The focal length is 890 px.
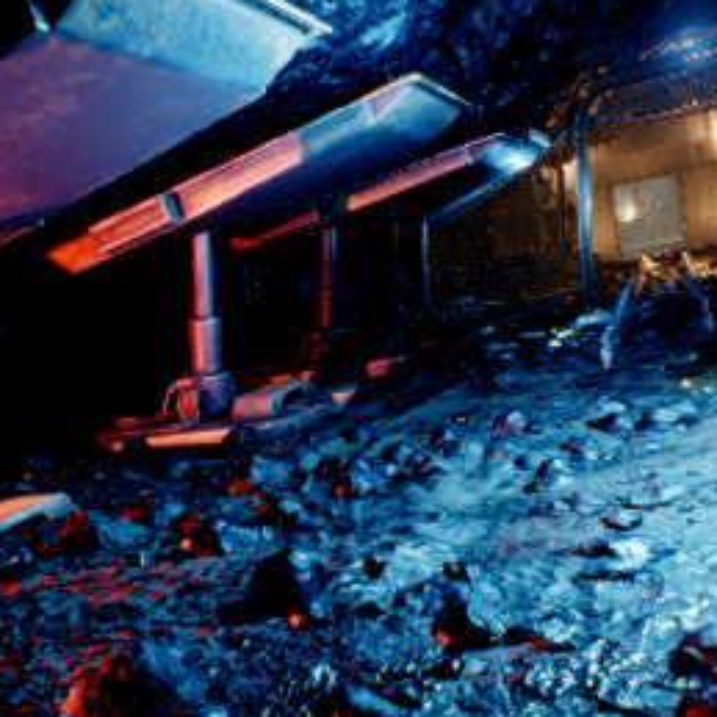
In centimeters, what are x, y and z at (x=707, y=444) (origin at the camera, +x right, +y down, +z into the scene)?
(167, 42, 446)

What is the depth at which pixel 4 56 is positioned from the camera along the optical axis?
269cm

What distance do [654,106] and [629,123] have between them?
2.72 metres

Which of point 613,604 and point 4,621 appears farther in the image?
point 4,621

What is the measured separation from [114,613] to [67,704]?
0.70 m

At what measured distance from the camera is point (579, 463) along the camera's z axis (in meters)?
4.55

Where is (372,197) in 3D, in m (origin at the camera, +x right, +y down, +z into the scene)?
(0.10, -1.59, 8.87)

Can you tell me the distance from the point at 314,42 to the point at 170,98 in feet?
5.47

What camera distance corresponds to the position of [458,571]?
2.92 meters

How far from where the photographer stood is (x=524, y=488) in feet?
13.7

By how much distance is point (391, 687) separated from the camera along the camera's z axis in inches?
90.1

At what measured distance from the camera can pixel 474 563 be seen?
3.18 metres

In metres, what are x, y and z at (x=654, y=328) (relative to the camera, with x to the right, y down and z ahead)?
(3.15, -0.32, 9.88)

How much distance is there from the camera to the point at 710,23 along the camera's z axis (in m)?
12.6

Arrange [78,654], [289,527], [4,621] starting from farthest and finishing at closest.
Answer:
[289,527], [4,621], [78,654]

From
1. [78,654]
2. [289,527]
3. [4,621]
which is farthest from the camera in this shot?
[289,527]

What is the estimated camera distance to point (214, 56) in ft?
11.6

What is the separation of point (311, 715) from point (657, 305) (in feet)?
31.5

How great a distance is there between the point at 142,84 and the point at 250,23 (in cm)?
50

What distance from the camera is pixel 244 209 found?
6733 millimetres

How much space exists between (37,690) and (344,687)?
93 cm

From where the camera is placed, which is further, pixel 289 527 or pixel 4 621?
pixel 289 527
